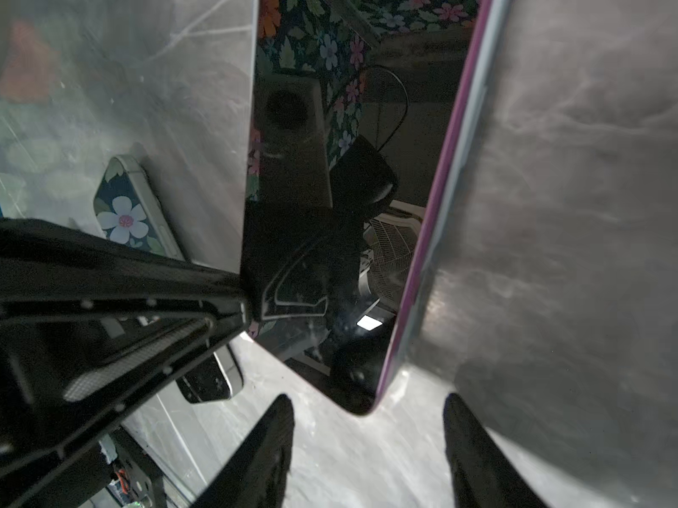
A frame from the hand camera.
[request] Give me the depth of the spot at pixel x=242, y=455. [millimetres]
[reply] 70 millimetres
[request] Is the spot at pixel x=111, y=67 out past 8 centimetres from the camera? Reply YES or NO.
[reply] YES
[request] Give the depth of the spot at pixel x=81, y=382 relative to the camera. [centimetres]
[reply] 8.6 centimetres
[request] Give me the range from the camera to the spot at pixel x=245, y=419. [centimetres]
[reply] 18.6 centimetres
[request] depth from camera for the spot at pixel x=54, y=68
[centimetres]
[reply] 21.5 centimetres
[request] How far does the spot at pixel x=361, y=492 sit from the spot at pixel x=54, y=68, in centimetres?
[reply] 31.8 centimetres
